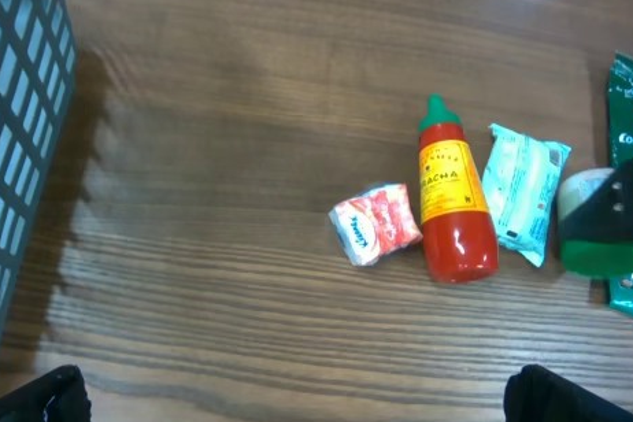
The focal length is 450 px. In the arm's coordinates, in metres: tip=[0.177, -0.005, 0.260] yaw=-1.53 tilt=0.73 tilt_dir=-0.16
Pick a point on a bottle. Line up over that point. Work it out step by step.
Bottle: pixel (456, 218)
Where the gripper would land: (239, 357)
Offset right in the image ≈ 0.172 m
Offset up in the image ≈ 0.113 m
Image right, in the arm's axes = (cos(yaw), sin(yaw)) = (cos(-1.53), sin(-1.53)) = (0.041, -0.999)
Image up, in the arm's axes = (-sin(yaw), cos(yaw)) = (0.999, 0.041)
Move = offset right × image right + offset up × image up = 0.172 × (0.041, -0.999) + 0.113 × (0.999, 0.041) = (0.120, -0.167) m
New position = tip + move = (0.177, -0.005) + (0.120, -0.167) = (0.297, -0.172) m
Distance to move = √(0.120² + (-0.167)²) = 0.206 m
Lined up already (within 0.02 m)? 0.206 ≥ 0.02, so no
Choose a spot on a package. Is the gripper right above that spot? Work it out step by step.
Package: pixel (526, 160)
Where the gripper would land: (239, 357)
Offset right in the image ≈ 0.266 m
Offset up in the image ≈ 0.184 m
Image right, in the arm's axes = (cos(yaw), sin(yaw)) = (cos(-1.53), sin(-1.53)) = (0.041, -0.999)
Image up, in the arm's axes = (-sin(yaw), cos(yaw)) = (0.999, 0.041)
Move = offset right × image right + offset up × image up = 0.266 × (0.041, -0.999) + 0.184 × (0.999, 0.041) = (0.195, -0.258) m
New position = tip + move = (0.177, -0.005) + (0.195, -0.258) = (0.372, -0.263) m
Distance to move = √(0.195² + (-0.258)²) = 0.323 m
Lined up (within 0.02 m)? 0.323 ≥ 0.02, so no
